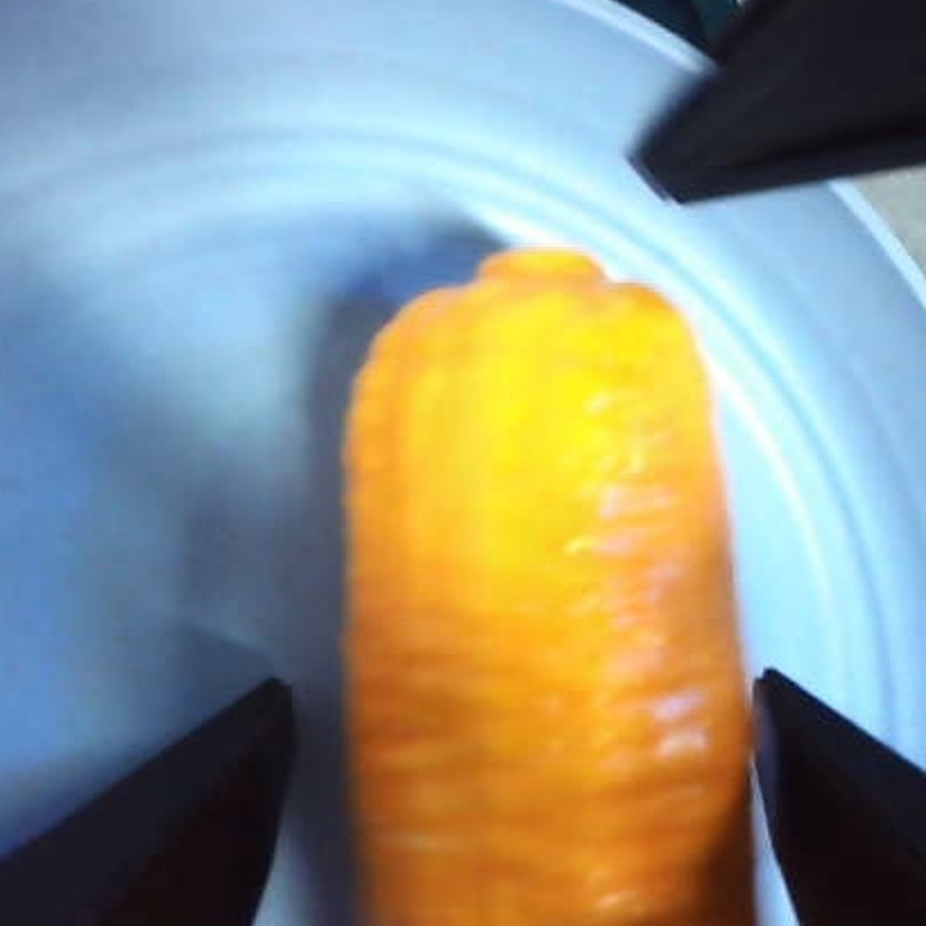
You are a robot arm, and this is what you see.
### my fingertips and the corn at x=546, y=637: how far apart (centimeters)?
About 2.5 centimeters

